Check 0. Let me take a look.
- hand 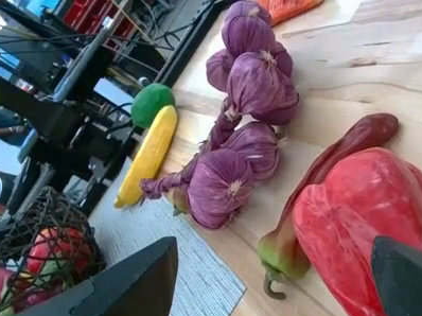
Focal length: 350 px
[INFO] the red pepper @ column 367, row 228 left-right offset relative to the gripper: right 4 cm
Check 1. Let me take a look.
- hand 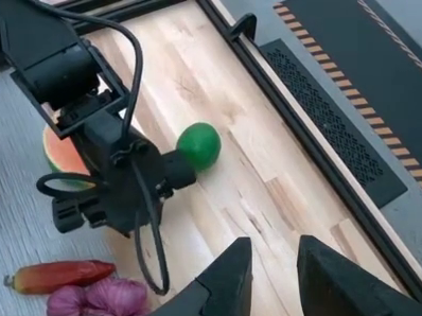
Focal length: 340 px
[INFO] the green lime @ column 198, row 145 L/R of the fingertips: left
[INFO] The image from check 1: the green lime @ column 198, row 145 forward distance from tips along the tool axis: 41 cm
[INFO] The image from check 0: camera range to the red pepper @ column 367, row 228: 13 cm
